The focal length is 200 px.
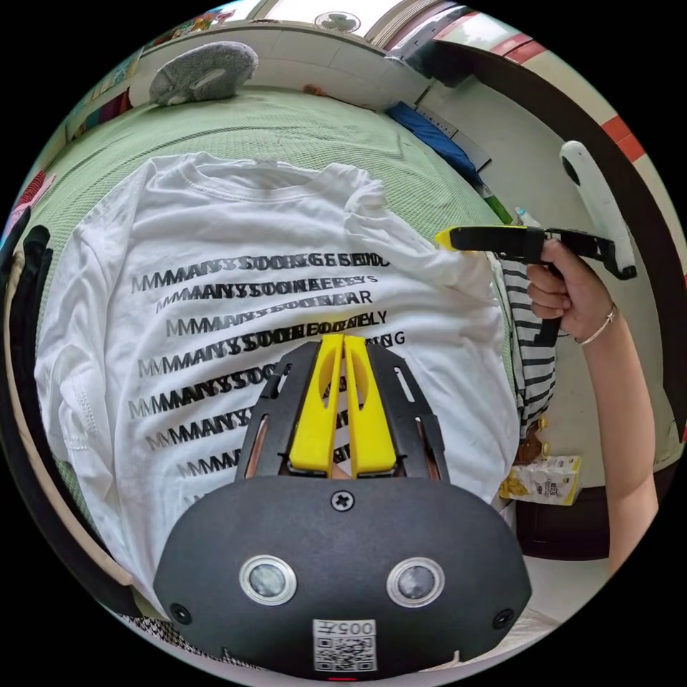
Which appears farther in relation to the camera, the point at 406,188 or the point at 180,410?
the point at 406,188

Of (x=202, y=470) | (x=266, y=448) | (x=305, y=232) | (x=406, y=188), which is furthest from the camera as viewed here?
(x=406, y=188)

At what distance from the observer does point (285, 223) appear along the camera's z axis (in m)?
0.18

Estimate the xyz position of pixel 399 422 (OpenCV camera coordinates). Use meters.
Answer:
(0.022, 0.030, 0.076)

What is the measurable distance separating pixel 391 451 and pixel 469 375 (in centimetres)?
23.4

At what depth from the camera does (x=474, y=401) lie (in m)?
0.24

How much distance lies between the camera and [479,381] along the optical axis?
9.95 inches

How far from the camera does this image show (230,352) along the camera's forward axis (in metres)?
0.14

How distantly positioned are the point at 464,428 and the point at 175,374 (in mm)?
313

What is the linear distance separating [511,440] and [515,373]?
13.9cm

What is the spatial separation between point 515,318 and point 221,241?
52.7 centimetres

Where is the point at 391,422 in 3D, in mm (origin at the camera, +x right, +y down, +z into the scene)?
(18, 29, 76)

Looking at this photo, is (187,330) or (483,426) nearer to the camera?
(187,330)

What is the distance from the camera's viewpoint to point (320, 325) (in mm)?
173

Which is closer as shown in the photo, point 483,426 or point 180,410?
point 180,410

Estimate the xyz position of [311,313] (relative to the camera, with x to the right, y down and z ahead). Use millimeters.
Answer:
(-29, -30, 167)

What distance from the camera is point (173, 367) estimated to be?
0.12 meters

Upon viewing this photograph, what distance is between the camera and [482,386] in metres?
0.25

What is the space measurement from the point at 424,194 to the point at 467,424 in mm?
489

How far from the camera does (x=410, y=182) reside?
37.1cm

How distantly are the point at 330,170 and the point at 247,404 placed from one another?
0.951 ft

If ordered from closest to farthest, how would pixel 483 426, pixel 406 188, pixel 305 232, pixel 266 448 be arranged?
pixel 266 448 < pixel 305 232 < pixel 483 426 < pixel 406 188

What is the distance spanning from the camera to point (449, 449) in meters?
0.21
